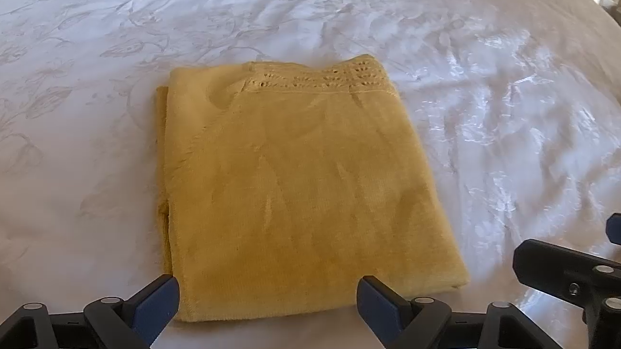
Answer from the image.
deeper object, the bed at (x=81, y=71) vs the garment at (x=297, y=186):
the bed
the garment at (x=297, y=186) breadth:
19.8 cm
